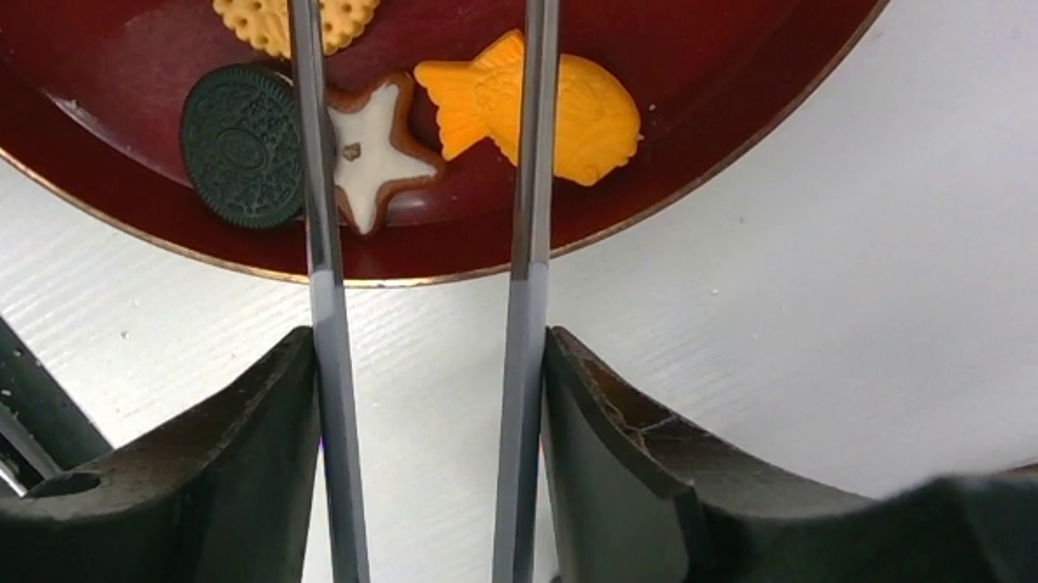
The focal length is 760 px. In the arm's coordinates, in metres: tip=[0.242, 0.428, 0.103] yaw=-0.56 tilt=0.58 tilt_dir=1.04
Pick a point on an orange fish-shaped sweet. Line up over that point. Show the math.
Orange fish-shaped sweet: pixel (475, 90)
Going straight down, the gripper lands at: (437, 228)
Offset right in the picture: about 0.011 m
Offset up in the picture: about 0.041 m
Picture right, in the arm's axes = (cos(yaw), sin(yaw)) = (cos(-0.56), sin(-0.56)) = (0.847, -0.531)
Picture up, in the arm's axes = (-sin(yaw), cos(yaw)) = (0.531, 0.847)
Move = offset right * picture right + offset up * picture up = 0.011 * (0.847, -0.531) + 0.041 * (0.531, 0.847) = (0.031, 0.029) m
New position = tip + move = (0.242, 0.428) + (0.031, 0.029) = (0.273, 0.457) m
Length of the move = sqrt(0.031^2 + 0.029^2) = 0.042 m
Lined up already (within 0.02 m)? 0.042 >= 0.02, so no
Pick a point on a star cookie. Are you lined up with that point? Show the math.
Star cookie: pixel (387, 165)
Going straight down, the gripper lands at: (437, 228)
Offset right in the picture: about -0.014 m
Offset up in the picture: about 0.020 m
Picture right, in the arm's axes = (cos(yaw), sin(yaw)) = (cos(-0.56), sin(-0.56)) = (0.847, -0.531)
Picture up, in the arm's axes = (-sin(yaw), cos(yaw)) = (0.531, 0.847)
Move = offset right * picture right + offset up * picture up = -0.014 * (0.847, -0.531) + 0.020 * (0.531, 0.847) = (-0.001, 0.024) m
New position = tip + move = (0.242, 0.428) + (-0.001, 0.024) = (0.241, 0.452) m
Length of the move = sqrt((-0.001)^2 + 0.024^2) = 0.024 m
Lined up (within 0.02 m)? 0.024 >= 0.02, so no
